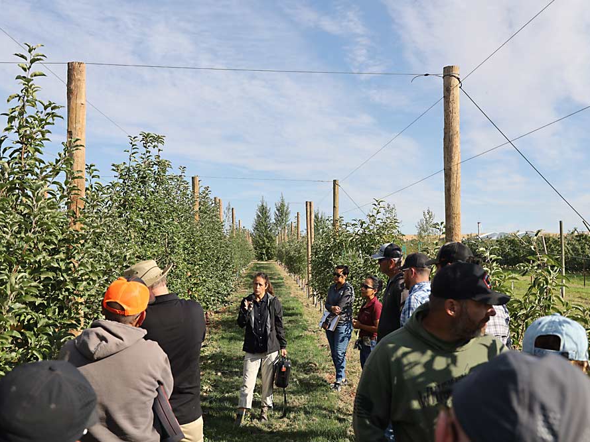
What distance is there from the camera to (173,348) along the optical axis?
3507 mm

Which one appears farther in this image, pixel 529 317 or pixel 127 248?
pixel 127 248

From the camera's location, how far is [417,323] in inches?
89.8

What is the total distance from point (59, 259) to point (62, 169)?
697 mm

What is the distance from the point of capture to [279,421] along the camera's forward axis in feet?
20.2

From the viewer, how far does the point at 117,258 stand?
15.4 feet

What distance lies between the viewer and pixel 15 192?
348 cm

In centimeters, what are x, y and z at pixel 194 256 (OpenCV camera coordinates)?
(-213, 74, 990)

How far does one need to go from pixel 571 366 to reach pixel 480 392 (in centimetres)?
18

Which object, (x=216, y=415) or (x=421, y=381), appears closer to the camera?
(x=421, y=381)

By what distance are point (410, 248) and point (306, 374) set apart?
563 centimetres

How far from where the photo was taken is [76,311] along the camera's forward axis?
369cm

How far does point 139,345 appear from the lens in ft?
8.56

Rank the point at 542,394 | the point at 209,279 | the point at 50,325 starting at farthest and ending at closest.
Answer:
the point at 209,279
the point at 50,325
the point at 542,394

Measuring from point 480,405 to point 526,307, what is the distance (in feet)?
10.8

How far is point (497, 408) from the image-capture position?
877mm

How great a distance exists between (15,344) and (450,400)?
2.80 metres

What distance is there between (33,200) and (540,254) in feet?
13.1

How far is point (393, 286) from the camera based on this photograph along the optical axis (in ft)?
13.9

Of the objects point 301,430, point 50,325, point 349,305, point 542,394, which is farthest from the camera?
point 349,305

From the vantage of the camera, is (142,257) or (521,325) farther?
(142,257)

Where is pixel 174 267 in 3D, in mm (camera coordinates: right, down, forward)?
(-2027, 786, 7926)

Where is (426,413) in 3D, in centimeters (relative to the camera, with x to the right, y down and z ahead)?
(59, 86, 209)
